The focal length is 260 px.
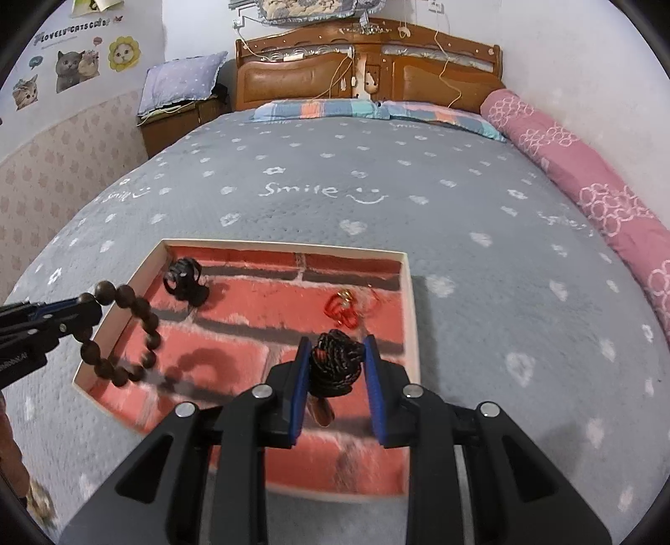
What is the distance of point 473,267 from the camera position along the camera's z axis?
1.032 feet

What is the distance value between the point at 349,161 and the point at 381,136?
1.047 ft

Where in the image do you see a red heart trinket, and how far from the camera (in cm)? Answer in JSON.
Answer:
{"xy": [341, 310], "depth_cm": 26.3}

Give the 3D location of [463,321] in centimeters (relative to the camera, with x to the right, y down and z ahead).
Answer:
(13.8, 5.0, 25.3)

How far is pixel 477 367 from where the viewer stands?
21.2cm

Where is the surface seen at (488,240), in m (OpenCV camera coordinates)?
(0.242, -0.056, 0.359)

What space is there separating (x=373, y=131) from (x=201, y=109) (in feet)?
3.879

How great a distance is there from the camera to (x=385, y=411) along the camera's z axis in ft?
0.223

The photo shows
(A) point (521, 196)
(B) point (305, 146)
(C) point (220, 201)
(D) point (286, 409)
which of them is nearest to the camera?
(D) point (286, 409)

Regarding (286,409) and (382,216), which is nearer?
(286,409)

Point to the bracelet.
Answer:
(125,335)

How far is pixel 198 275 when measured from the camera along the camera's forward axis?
0.861 ft

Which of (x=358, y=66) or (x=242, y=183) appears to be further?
(x=358, y=66)

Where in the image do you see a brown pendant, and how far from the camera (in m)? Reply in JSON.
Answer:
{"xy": [320, 411], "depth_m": 0.120}

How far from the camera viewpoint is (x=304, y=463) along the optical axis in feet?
0.519

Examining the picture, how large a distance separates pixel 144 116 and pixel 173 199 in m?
1.570

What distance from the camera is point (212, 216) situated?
1.361 ft

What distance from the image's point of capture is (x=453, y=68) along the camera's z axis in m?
1.102

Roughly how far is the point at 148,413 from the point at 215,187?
48.4 cm

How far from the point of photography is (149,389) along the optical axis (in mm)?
189

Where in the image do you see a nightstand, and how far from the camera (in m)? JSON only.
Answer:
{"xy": [176, 126], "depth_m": 1.273}

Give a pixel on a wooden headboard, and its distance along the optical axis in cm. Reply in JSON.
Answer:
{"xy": [369, 68], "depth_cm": 119.0}
